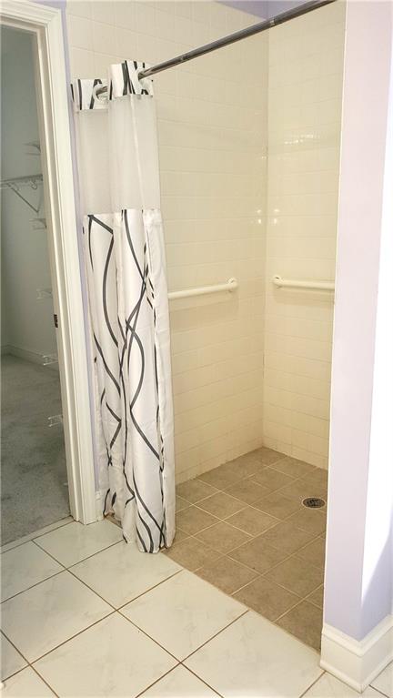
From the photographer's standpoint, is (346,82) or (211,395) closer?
(346,82)

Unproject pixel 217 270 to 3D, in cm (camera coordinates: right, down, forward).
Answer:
(10, -38, 275)

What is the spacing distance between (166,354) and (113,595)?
88 cm

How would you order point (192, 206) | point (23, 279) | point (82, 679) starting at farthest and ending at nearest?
point (23, 279) → point (192, 206) → point (82, 679)

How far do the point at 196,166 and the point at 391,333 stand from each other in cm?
146

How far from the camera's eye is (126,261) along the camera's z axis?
6.59ft

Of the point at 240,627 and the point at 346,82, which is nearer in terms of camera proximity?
the point at 346,82

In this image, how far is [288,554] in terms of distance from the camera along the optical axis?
86.0 inches

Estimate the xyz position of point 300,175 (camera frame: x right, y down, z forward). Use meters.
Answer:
(0.50, -0.83, 2.70)

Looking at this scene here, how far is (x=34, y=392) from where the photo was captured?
4.27 meters

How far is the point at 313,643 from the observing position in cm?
173

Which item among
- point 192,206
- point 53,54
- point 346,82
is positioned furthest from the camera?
point 192,206

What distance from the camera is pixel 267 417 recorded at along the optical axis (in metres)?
3.13

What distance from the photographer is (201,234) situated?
263 centimetres

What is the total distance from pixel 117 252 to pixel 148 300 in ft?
0.69

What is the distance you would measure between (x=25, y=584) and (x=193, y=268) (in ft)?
4.91

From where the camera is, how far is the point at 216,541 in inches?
89.7

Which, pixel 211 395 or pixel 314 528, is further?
pixel 211 395

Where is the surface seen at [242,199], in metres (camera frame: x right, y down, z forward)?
(0.23, -0.74, 2.79)

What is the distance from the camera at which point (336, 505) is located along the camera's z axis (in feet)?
5.03

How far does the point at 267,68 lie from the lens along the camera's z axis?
2.77m

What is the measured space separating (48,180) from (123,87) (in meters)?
0.46

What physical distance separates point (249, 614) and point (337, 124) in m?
2.04
